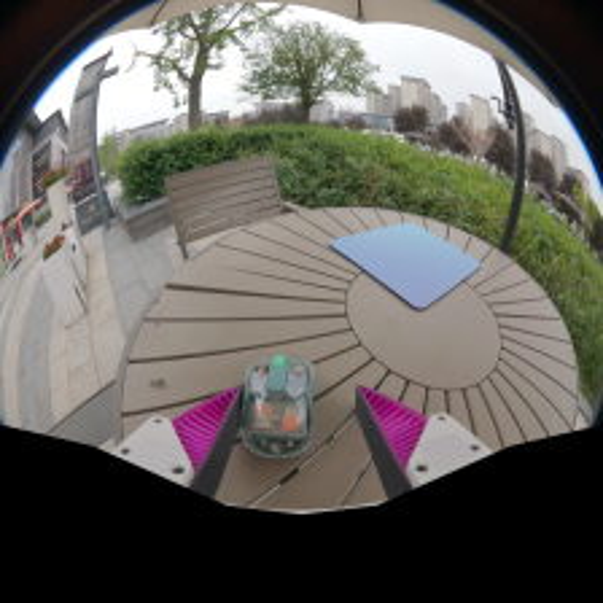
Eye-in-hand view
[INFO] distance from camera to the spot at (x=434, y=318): 10.7 inches
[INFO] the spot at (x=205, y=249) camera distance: 16.4 inches
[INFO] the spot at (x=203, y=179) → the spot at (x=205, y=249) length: 22.8 inches
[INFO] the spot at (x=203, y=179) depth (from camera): 31.2 inches
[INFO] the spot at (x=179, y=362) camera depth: 8.9 inches
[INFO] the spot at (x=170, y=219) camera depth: 98.2 inches
